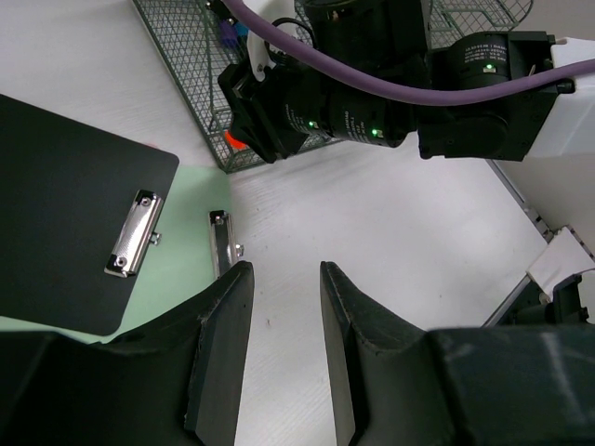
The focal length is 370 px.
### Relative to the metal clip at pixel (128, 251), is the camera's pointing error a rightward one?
yes

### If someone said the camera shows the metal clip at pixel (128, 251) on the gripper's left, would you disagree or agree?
agree

